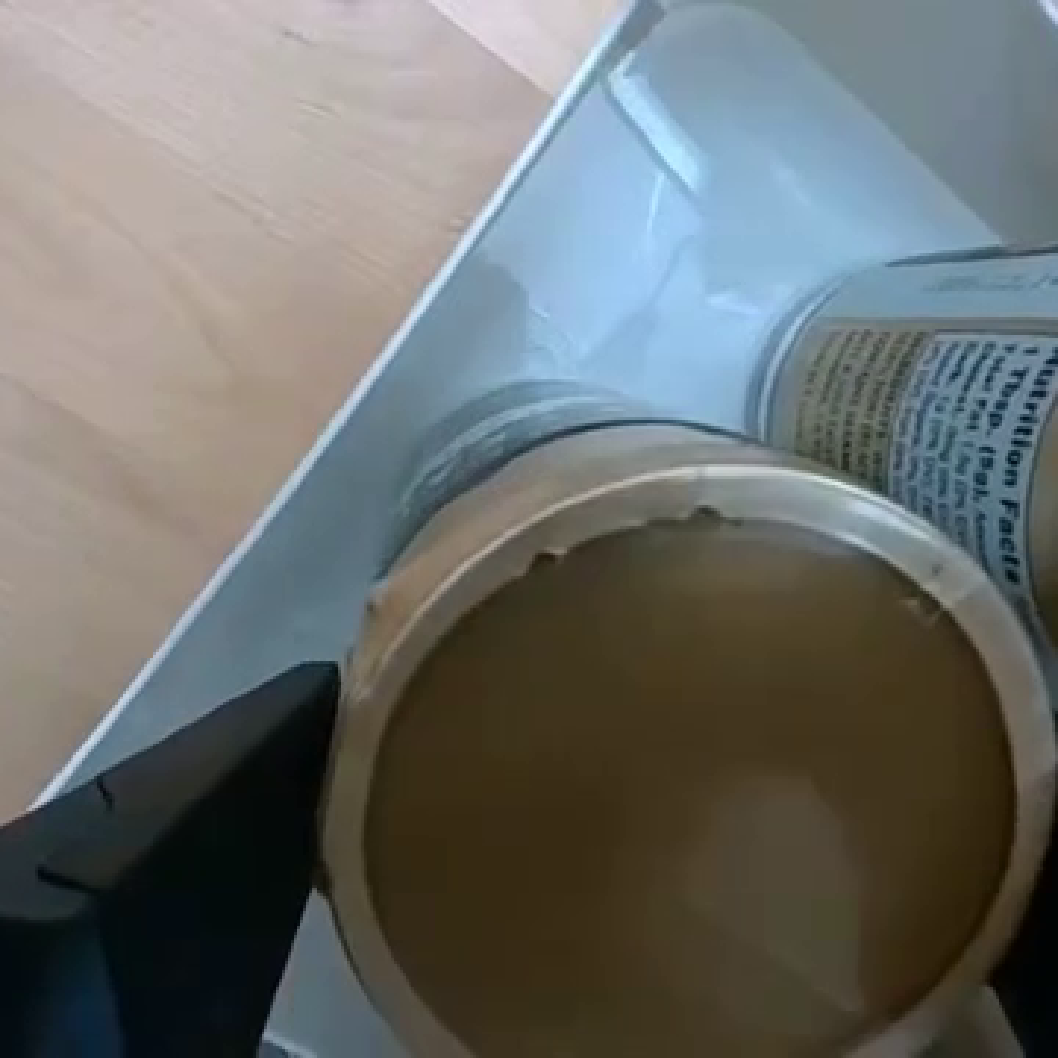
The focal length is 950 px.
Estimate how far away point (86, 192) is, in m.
0.165
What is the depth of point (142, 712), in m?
0.185
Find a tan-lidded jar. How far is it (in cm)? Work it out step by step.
Pixel: (692, 777)
Endpoints: (336, 730), (1053, 730)
Apparent size = 1053 - 336 = 717 px
Actual size ≈ 5.8 cm
Distance from the camera = focal length · actual size / apparent size = 950 · 5.8 / 717 = 7.7 cm
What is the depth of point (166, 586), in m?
0.181
